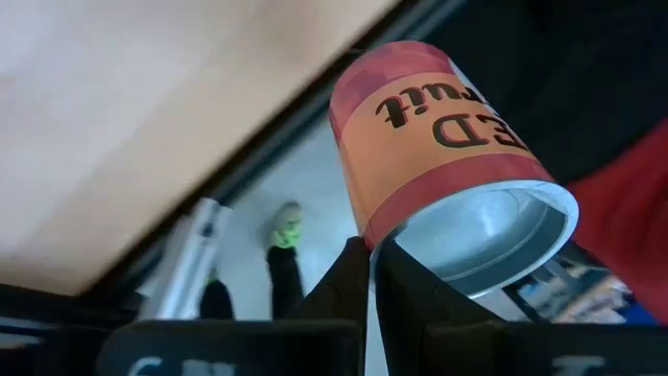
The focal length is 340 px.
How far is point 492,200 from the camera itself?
120 mm

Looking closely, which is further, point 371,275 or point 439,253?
point 439,253

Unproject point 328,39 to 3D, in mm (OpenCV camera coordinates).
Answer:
(-5, -84, 185)

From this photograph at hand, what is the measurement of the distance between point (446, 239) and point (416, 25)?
0.14m

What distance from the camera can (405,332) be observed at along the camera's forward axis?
7.0 centimetres

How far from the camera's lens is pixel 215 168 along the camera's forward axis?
20.6cm

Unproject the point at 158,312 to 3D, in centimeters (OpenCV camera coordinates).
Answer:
(-9.3, 6.3, 17.5)

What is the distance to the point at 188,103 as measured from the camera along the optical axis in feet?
0.56

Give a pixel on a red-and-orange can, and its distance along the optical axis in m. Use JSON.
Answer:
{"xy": [444, 157], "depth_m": 0.093}

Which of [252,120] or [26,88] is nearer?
[26,88]

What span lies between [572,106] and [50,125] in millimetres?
465

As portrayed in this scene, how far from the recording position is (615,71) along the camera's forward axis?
0.36m

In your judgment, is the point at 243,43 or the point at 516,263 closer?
the point at 516,263

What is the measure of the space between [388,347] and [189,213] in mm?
175

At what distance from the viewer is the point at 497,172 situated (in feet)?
0.28

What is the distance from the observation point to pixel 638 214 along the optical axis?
39.6 cm

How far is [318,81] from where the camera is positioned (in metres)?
0.20

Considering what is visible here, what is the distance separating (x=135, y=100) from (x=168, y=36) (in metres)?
0.04
